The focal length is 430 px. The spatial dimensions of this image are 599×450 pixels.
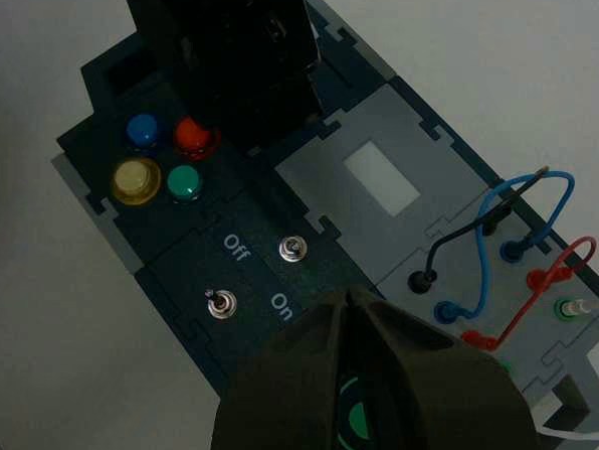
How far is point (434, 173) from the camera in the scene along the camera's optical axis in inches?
10.75

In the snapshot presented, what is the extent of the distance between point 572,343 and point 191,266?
23.2cm

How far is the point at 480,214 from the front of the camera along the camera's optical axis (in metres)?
0.253

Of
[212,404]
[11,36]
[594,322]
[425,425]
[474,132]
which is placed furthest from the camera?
[11,36]

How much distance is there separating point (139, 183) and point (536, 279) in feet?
0.822

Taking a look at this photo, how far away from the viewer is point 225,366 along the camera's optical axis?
0.249m

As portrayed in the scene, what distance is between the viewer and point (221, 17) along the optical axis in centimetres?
16.0

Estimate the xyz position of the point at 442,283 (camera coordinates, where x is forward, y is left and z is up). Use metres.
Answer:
(0.254, -0.087, -0.035)

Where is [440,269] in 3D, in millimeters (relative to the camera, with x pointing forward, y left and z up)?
(257, -86, -27)

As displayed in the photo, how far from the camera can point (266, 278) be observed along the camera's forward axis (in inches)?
10.29

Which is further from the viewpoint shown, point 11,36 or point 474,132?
point 11,36

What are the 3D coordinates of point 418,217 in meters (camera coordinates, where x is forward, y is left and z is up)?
(0.266, -0.075, 0.004)

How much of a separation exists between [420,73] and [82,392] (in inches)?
15.28

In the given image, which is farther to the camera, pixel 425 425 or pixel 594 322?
pixel 594 322

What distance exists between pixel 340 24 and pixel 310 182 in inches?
4.82

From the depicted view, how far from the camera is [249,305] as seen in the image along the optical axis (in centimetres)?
25.8

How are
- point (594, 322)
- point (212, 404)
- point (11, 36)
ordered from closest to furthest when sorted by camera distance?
point (594, 322) < point (212, 404) < point (11, 36)

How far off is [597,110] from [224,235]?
0.347 m

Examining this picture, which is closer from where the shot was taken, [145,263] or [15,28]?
[145,263]

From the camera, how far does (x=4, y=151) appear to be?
1.285 feet

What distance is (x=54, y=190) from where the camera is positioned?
378 mm

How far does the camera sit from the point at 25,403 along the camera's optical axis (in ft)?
1.099

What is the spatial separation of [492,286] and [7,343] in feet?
1.195
